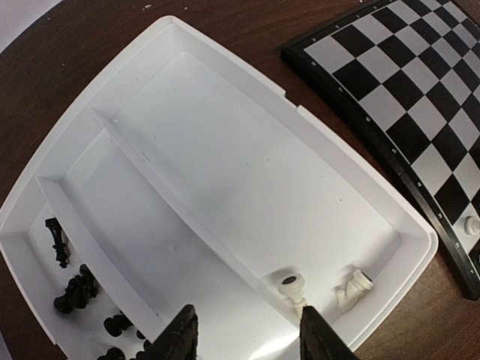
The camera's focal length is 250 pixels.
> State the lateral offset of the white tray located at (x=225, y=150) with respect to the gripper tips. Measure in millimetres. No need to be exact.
19 mm left, approximately.
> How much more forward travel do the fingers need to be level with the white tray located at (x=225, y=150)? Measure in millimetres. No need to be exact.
Estimated 124 mm.
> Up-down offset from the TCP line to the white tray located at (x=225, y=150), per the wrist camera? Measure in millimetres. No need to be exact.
The white tray located at (x=225, y=150) is 33 mm up.
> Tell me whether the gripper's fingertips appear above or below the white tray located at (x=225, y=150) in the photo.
The gripper's fingertips appear below the white tray located at (x=225, y=150) in the photo.
